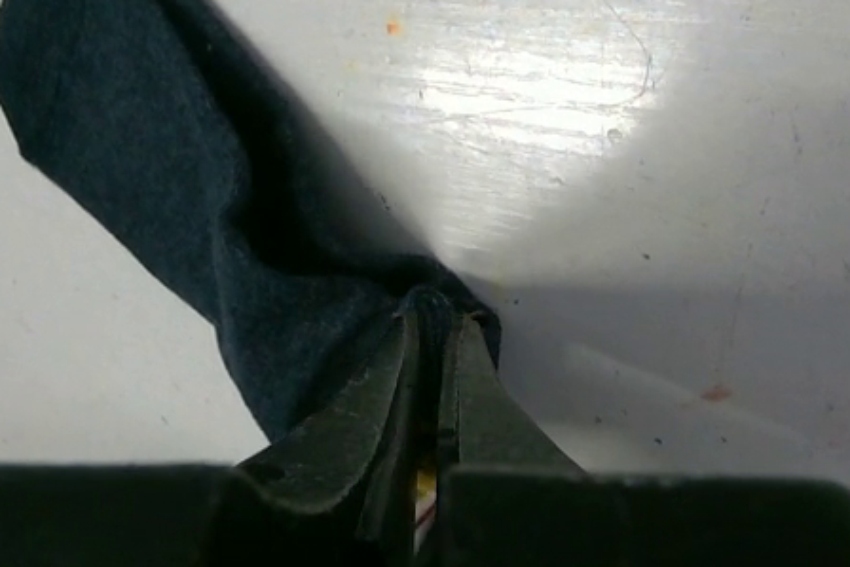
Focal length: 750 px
Horizontally, the dark navy sock is offset from the gripper to the left.
Only counting the approach direction, the dark navy sock is forward of the fingertip plane by 63 mm.
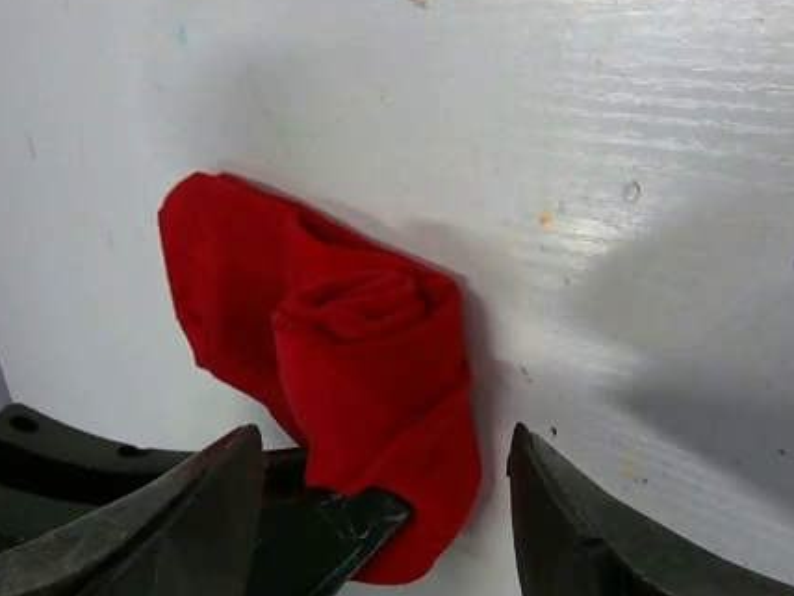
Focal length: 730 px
Horizontally, the red fabric sock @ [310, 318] is offset from the gripper to the left.
Only counting the approach direction, the red fabric sock is forward of the fingertip plane by 37 mm.
